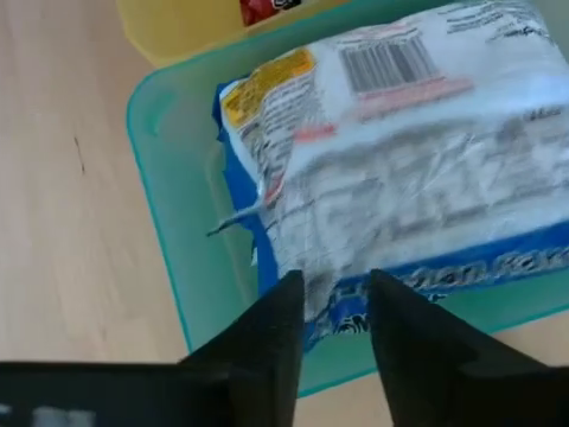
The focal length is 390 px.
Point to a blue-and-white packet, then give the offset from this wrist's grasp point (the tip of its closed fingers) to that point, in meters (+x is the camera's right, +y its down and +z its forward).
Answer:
(438,178), offset (0.034, -0.031, 0.010)

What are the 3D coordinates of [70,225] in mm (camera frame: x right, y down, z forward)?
(-119, 7, 217)

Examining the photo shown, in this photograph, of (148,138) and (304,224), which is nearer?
(304,224)

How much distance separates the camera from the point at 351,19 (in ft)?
0.490

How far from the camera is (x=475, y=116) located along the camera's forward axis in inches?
4.68

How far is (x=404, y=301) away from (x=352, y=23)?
115mm

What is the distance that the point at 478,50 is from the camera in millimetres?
126

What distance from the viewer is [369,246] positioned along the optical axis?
0.389ft

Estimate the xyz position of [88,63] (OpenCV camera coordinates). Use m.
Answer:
(-0.115, -0.088, 0.229)

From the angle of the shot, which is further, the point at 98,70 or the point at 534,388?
the point at 98,70

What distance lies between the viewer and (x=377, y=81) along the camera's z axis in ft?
0.420

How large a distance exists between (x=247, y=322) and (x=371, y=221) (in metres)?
0.061

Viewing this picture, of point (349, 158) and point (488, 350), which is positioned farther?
point (349, 158)

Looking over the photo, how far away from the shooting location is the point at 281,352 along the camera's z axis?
6.3 cm

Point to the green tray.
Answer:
(171, 273)

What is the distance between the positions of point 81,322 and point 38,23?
0.591ft

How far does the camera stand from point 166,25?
0.218m

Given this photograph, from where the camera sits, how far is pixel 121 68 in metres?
0.226
